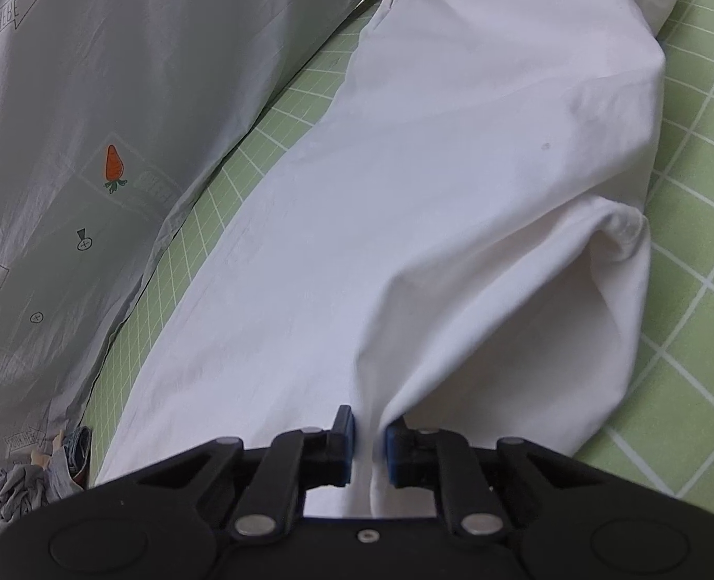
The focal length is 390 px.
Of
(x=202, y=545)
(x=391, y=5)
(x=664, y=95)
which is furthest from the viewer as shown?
(x=391, y=5)

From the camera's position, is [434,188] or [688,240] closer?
[688,240]

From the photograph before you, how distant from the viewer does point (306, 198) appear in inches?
11.99

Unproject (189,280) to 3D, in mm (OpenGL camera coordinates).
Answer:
(-204, 14, -447)

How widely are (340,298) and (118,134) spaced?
43.7 centimetres

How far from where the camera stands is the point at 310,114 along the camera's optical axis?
0.412 m

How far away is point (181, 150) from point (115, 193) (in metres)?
0.117

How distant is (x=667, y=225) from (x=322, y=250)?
207 millimetres

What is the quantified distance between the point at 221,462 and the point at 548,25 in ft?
0.948

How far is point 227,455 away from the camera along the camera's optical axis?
0.078m

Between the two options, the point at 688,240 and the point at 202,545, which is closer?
the point at 202,545

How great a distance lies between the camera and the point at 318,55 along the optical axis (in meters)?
0.496

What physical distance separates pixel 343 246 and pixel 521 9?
0.720ft

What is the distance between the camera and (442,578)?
0.042m

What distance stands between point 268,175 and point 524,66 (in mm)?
251

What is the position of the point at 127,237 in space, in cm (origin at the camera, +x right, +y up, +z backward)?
(-36.4, 8.8, -54.3)

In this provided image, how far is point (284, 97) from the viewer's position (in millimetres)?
499

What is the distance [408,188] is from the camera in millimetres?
231

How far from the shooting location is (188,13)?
378mm

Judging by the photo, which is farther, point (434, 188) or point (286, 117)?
point (286, 117)

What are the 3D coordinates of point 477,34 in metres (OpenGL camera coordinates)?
(0.086, 0.190, -0.234)

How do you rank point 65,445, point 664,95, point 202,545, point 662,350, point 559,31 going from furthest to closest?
1. point 65,445
2. point 559,31
3. point 664,95
4. point 662,350
5. point 202,545

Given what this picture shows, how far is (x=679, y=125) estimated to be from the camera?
139 mm
